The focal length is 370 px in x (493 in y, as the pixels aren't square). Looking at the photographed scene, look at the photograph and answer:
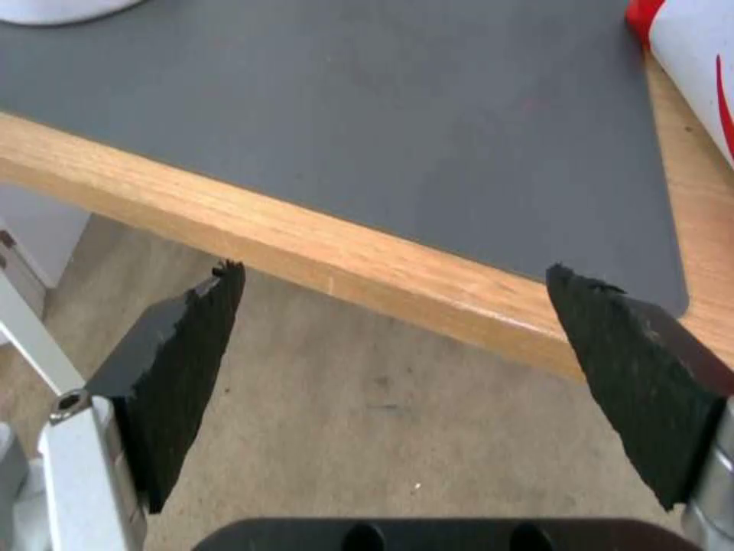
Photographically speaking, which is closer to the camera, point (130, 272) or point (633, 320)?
point (633, 320)

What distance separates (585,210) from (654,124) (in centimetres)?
10.8

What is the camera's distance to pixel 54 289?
3.750 ft

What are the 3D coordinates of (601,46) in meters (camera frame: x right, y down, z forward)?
(0.225, -0.166, 0.353)

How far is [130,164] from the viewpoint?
286 millimetres

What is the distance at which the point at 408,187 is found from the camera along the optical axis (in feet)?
0.87

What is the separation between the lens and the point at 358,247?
24.1cm

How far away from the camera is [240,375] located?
104.3 centimetres

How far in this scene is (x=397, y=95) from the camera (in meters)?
0.32

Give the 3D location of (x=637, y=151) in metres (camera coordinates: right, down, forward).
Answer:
(0.204, -0.071, 0.278)

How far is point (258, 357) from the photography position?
1.07 metres

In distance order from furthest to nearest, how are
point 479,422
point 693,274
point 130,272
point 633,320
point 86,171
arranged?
point 130,272 > point 479,422 > point 86,171 > point 693,274 > point 633,320

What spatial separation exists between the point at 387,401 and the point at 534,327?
0.81 meters

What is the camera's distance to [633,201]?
254 millimetres

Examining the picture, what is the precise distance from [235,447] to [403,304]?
0.86 metres

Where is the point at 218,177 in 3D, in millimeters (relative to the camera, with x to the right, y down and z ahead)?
(-110, -56, 275)

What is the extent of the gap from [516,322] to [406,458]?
780 millimetres

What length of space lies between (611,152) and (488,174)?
98 mm

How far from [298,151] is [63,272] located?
49.34 inches

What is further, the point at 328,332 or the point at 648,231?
the point at 328,332

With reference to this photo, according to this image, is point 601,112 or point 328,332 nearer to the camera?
point 601,112

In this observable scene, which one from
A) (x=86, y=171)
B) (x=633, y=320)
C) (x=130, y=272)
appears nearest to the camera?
(x=633, y=320)

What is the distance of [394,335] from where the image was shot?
1.08m
